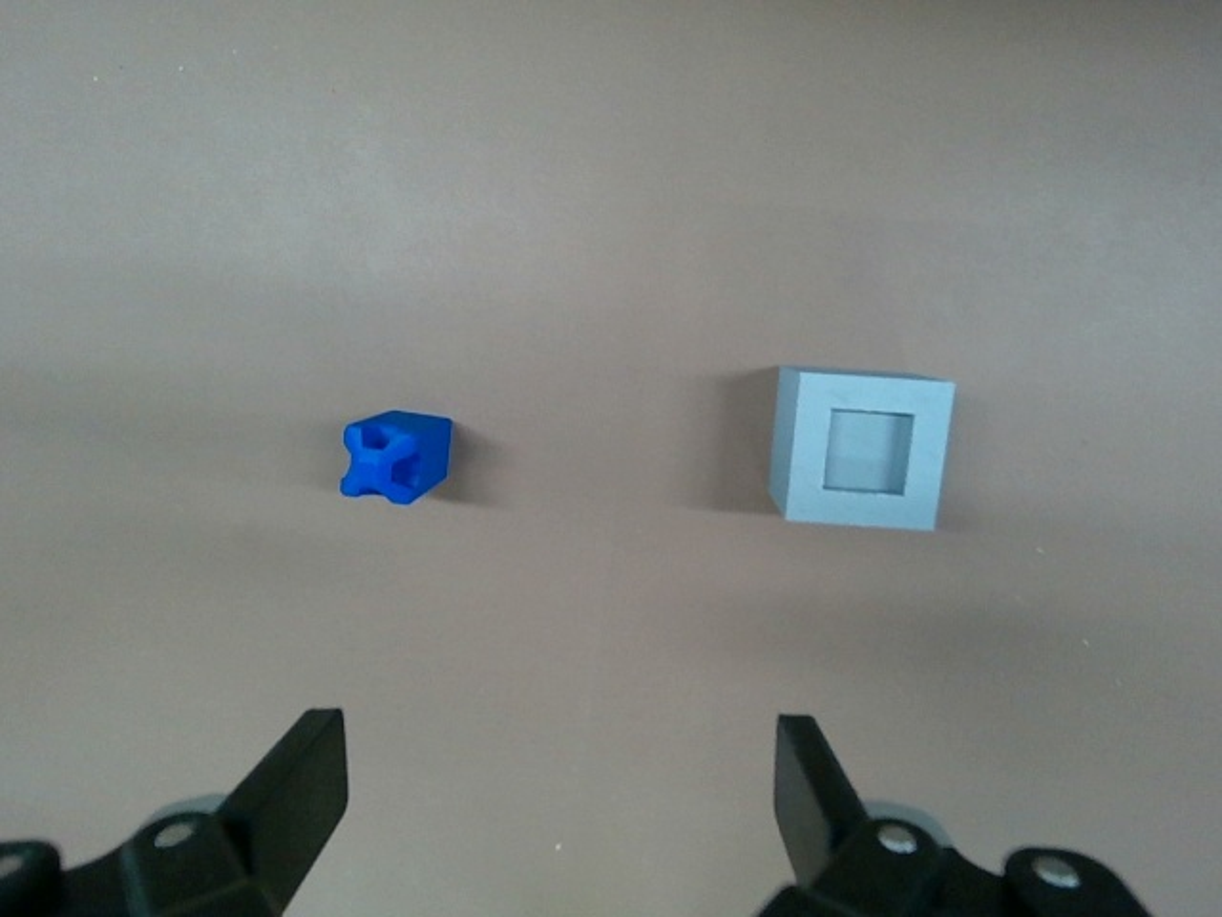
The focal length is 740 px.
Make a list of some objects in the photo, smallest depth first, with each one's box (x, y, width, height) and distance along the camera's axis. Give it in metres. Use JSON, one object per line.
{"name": "blue plastic block", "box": [769, 367, 186, 164], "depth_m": 0.445}
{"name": "blue plastic block", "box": [340, 411, 113, 93], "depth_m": 0.446}

